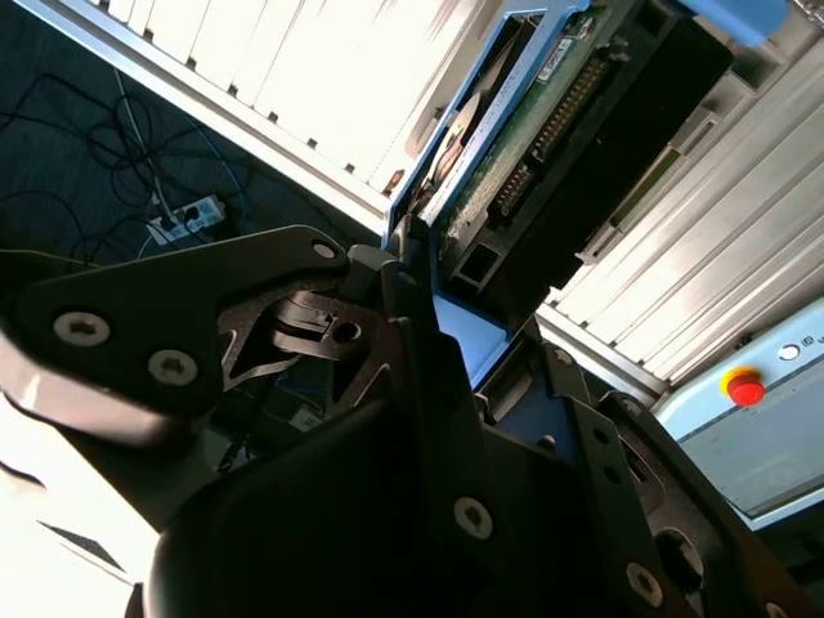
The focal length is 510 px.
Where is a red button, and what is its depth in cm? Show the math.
Location: (744, 389)
Edge pixels: (733, 399), (759, 381)
Size in the image = sqrt((759 - 733)^2 + (399 - 381)^2) = 32 px
Real size ≈ 2.8 cm
Distance = focal length * real size / size in the image = 510 * 2.8 / 32 = 44.6 cm
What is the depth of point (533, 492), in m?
0.085
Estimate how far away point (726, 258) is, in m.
0.469
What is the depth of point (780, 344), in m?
0.467
